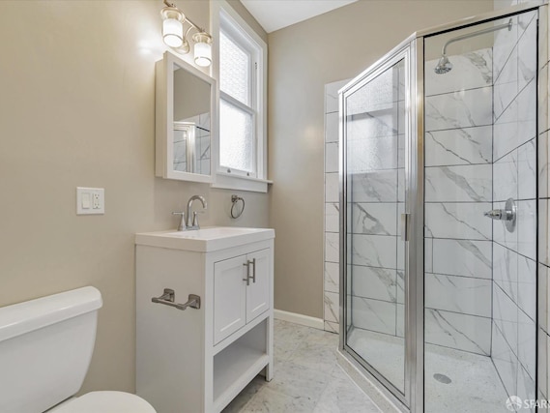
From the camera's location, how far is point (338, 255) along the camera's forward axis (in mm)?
2234

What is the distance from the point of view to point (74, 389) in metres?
0.95

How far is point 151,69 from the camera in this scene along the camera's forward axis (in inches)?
56.3

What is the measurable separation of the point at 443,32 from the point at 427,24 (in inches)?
36.8

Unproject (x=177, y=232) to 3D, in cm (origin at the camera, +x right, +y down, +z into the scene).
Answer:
(-54, 14, 147)

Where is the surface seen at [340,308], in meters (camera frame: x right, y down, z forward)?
(0.47, 0.74, 1.99)

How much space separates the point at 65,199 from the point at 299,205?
71.4 inches

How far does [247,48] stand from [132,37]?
1418 mm

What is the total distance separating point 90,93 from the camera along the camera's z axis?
1.16 m

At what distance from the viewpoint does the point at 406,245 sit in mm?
1459

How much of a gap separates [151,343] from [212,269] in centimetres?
52

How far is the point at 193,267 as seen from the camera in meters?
1.16

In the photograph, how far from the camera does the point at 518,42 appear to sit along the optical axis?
133 centimetres

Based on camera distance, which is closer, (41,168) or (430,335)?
(41,168)

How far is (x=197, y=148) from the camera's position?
1.67 meters

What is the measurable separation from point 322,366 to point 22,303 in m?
1.68

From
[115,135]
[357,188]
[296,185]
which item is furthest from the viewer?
[296,185]

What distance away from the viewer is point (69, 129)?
3.56ft

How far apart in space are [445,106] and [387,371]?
158 cm

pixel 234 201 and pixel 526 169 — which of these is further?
pixel 234 201

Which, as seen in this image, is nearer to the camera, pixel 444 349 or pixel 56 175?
pixel 56 175

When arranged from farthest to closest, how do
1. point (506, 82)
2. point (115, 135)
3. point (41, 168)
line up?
point (506, 82)
point (115, 135)
point (41, 168)

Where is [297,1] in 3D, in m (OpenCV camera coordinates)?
(0.18, -1.71, 2.28)
